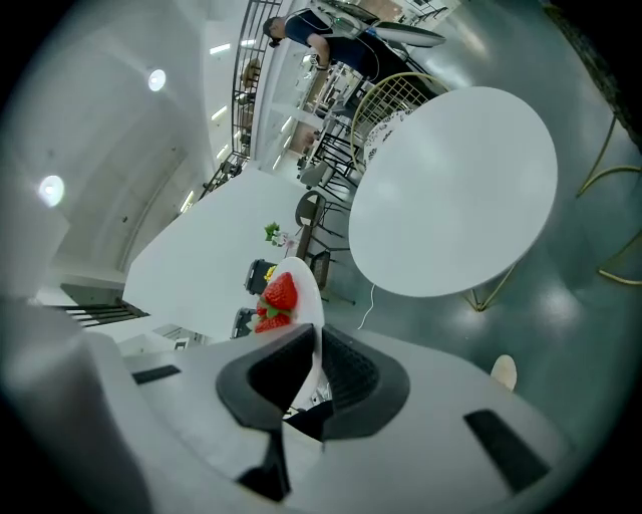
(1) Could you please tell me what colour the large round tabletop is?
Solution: White
(2) In this photo, does the table at pixel 451,191 lie less than 300 millimeters from the point the shot was taken from?
Solution: Yes
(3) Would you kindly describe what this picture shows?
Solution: A wide-angle view past a gripper's dark jaws shows strawberries near the gripper, a round table, several chairs and a person in a bright indoor space.
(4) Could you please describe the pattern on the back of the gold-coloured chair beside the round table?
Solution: It has an open, criss-cross wire grid pattern.
(5) depth of the strawberries at pixel 278,295
Solution: Approximately 135 millimeters
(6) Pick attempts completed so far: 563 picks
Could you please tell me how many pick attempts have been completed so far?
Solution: So far, 563 picks have been completed.
